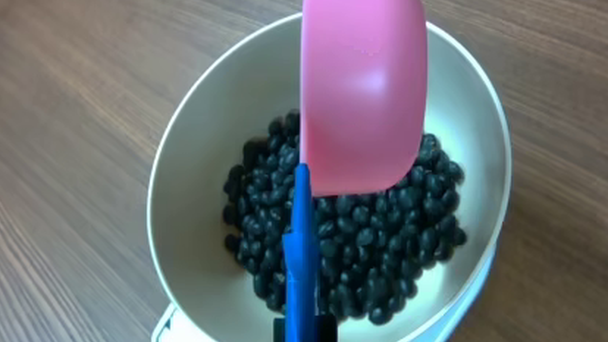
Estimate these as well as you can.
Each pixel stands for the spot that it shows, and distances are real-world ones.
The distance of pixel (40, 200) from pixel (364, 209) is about 32.6 centimetres.
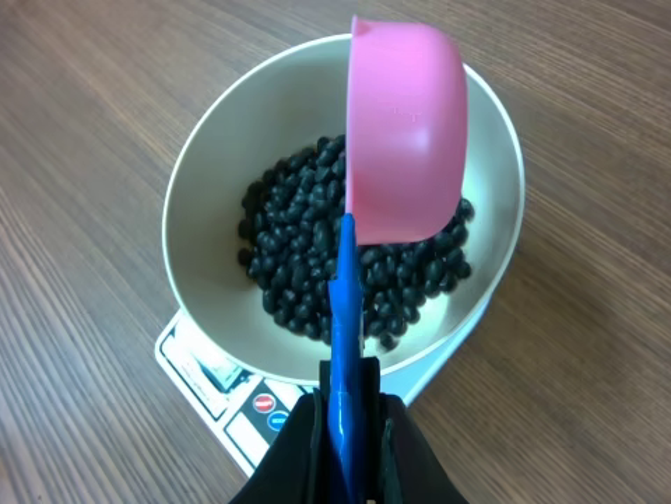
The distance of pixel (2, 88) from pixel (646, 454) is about 62.4 centimetres.
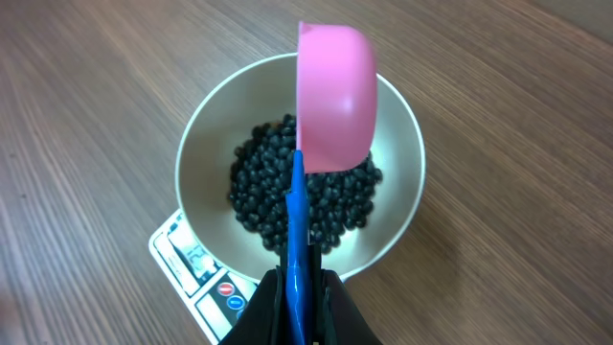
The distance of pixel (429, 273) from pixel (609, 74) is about 26.6 centimetres.
